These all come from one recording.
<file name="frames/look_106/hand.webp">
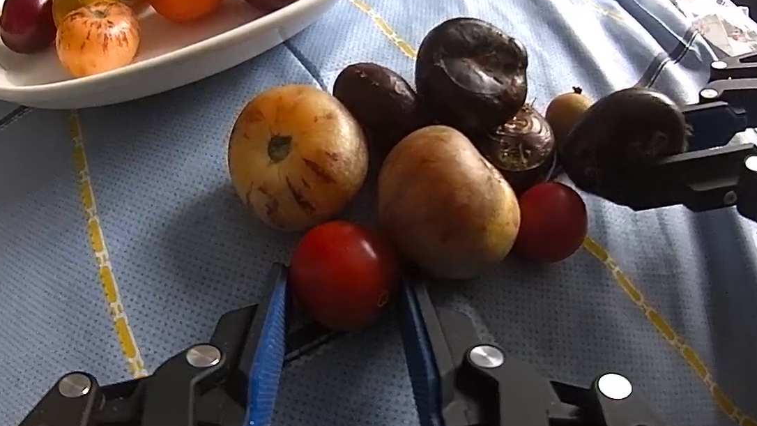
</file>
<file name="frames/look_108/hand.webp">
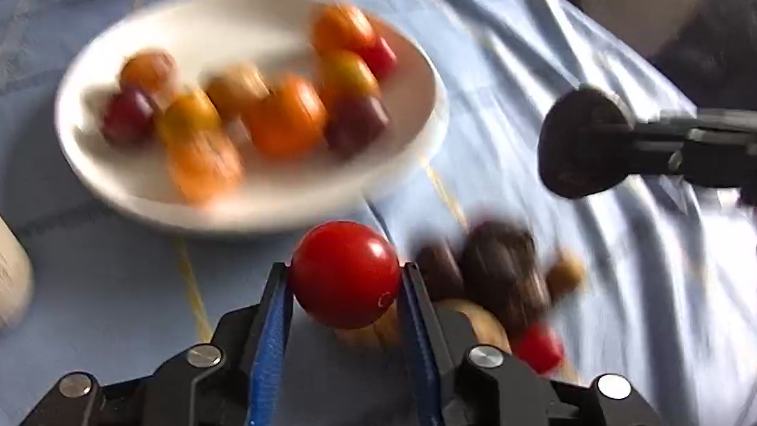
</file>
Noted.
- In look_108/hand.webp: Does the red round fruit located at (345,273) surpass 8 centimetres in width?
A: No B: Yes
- A
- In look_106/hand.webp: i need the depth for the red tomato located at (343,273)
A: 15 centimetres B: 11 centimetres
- B
